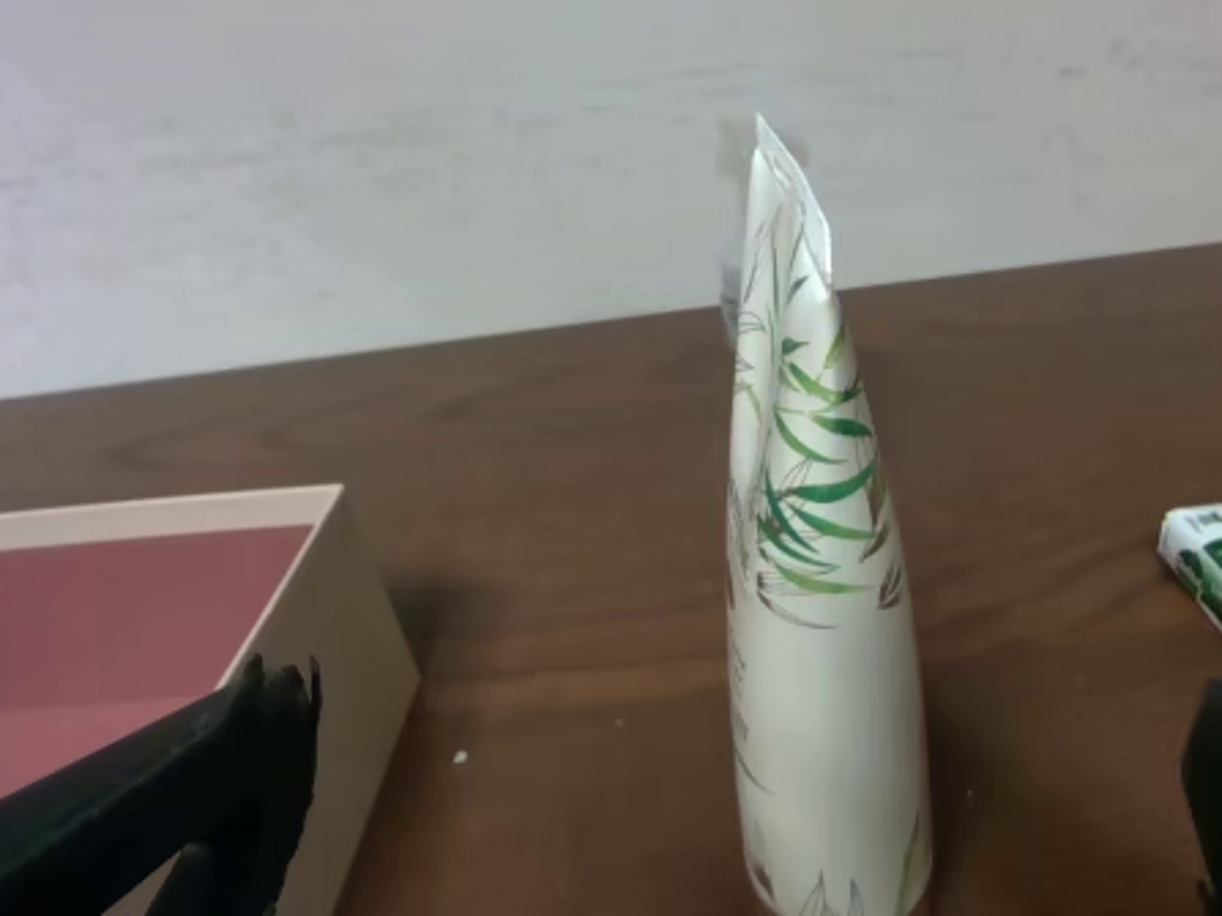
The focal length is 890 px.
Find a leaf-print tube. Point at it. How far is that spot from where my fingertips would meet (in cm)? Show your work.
Where the fingertips would meet: pixel (744, 746), depth: about 9.5 cm
Leaf-print tube: pixel (824, 654), depth: about 17.6 cm
Ahead = object depth - fingertip depth = 17.6 - 9.5 = 8.1 cm
Right of the fingertips: about 1.6 cm
Down from the fingertips: about 1.2 cm
Total distance = sqrt(ahead^2 + right^2 + down^2) = sqrt(8.1^2 + 1.6^2 + 1.2^2) = 8.3 cm
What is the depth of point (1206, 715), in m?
0.092
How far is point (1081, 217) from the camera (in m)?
0.593
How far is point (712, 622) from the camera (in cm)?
35.0
